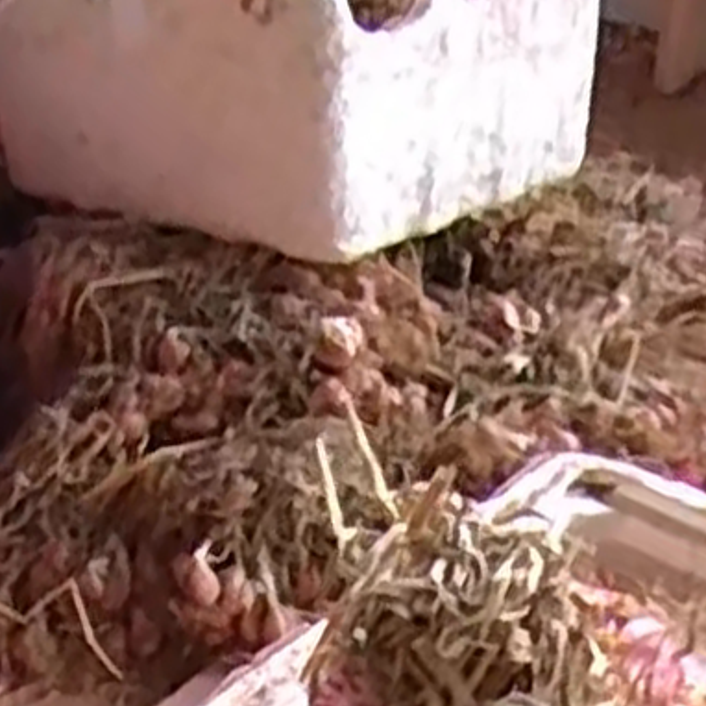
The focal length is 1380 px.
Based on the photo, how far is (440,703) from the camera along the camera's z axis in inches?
17.47

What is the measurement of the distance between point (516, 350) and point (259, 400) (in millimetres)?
270

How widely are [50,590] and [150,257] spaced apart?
375 mm

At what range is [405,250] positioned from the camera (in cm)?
150.0

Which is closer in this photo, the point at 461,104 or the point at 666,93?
the point at 461,104

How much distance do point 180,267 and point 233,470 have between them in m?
0.297

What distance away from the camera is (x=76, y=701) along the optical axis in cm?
113.5

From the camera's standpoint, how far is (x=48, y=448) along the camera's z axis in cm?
124.9

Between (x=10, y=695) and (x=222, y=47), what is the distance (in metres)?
0.671

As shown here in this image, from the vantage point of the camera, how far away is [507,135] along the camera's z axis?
1.501 metres

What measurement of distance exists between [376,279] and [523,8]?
0.313m

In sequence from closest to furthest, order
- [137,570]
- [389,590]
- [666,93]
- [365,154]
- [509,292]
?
1. [389,590]
2. [137,570]
3. [365,154]
4. [509,292]
5. [666,93]

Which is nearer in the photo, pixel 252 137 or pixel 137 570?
pixel 137 570

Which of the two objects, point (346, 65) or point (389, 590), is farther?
point (346, 65)

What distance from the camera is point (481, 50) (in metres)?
1.431

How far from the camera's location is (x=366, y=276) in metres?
1.405

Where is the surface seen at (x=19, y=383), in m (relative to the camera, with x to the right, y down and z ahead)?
(-0.338, 0.030, 1.376)

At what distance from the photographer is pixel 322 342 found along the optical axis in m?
1.289

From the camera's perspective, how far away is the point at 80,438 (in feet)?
4.132

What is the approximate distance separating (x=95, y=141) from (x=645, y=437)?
2.277 ft

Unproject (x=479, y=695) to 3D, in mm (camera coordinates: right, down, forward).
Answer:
(41, 110, 440)

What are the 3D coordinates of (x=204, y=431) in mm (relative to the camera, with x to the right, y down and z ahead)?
(-139, 73, 1282)

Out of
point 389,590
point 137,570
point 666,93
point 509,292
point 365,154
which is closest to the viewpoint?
point 389,590
